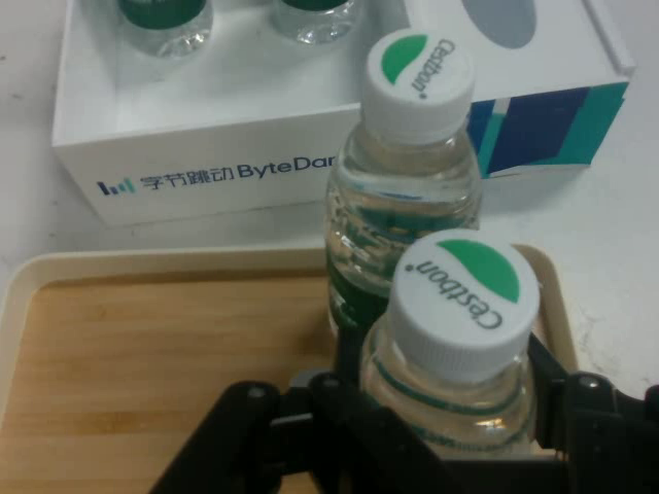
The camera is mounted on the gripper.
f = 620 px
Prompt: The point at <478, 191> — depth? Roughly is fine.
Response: 8 inches.

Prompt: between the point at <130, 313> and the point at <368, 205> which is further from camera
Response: The point at <130, 313>.

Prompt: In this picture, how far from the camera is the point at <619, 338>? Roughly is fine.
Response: 13 inches.

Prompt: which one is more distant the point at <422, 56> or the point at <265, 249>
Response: The point at <265, 249>.

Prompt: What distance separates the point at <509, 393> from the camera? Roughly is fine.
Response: 6 inches.

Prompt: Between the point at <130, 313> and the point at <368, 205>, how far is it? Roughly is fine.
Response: 8 inches.

